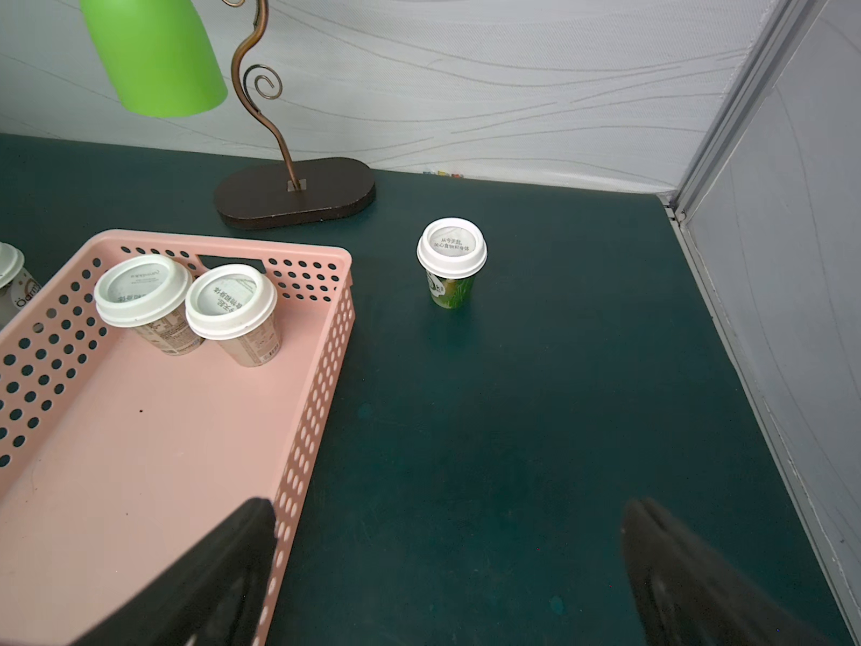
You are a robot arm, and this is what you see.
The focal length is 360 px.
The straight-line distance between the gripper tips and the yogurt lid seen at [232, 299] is 30.9 cm.
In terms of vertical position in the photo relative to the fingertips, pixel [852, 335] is further up.
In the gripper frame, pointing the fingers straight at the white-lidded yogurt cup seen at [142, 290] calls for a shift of 27.4 cm to the left and 3.9 cm down.
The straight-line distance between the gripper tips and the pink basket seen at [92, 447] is 37.8 cm.
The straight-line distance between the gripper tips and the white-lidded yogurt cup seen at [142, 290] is 36.4 cm.
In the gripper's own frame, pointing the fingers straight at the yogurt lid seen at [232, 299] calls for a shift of 19.3 cm to the left and 4.7 cm down.
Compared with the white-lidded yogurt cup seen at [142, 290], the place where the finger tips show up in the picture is lower.
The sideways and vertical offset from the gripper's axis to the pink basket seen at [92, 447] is 30.5 cm to the left and 14.7 cm down.
